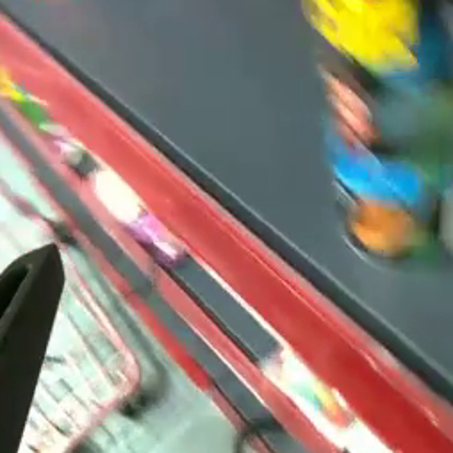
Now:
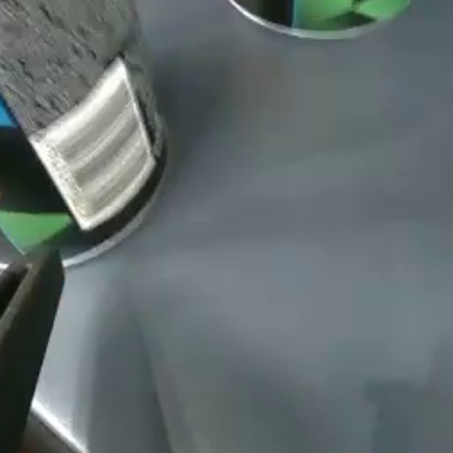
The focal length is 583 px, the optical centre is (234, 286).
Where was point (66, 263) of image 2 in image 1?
[425, 268]
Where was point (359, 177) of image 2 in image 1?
out of view
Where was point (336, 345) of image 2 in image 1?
out of view
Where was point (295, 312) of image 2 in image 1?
out of view
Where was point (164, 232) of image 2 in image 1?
out of view
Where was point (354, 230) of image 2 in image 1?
out of view
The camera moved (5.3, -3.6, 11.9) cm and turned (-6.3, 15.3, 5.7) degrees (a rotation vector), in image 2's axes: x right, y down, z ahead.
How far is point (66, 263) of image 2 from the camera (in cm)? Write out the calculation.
Same point in image 1: (425, 268)
Lens distortion: small
Without the rotation = (425, 268) rotated by (6.3, -15.3, -5.7) degrees = (258, 195)
Parallax in x = 258 − 66 = 192 px
Pixels from centre = 258 − 234 = 24 px
Depth = (focal length × move right − pixels from centre × move ahead) ÷ parallax = (583 × 5.3 − 24 × 11.9) ÷ 192 = (3089.9 − 285.6) ÷ 192 = 2804.3 ÷ 192 = 14.6 cm
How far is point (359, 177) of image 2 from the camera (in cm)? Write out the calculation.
Same point in image 1: out of view, so can't triangulate
Depth ≈ 15.3 cm
